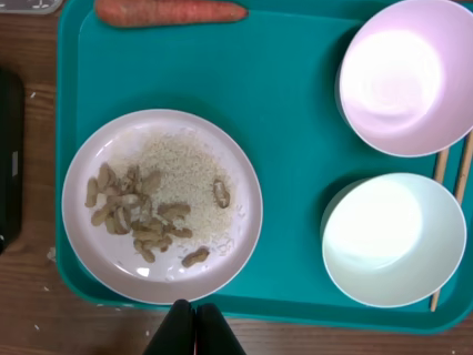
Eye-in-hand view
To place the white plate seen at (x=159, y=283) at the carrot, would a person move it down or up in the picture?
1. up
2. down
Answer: 1
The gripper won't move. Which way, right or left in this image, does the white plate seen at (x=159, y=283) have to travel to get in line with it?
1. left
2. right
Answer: 2
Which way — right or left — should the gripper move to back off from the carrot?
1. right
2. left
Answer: 1
